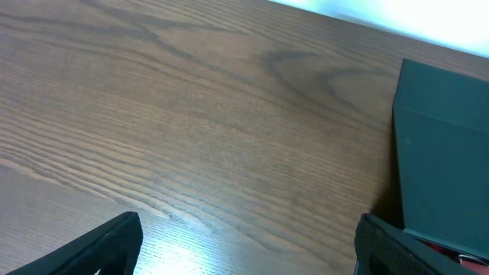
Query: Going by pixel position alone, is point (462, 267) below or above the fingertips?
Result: Below.
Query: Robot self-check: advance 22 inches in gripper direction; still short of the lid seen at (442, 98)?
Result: No.
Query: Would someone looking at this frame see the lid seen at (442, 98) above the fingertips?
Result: Yes.
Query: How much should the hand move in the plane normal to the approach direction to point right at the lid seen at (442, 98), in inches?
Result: 11.3 to the right, 1.3 down
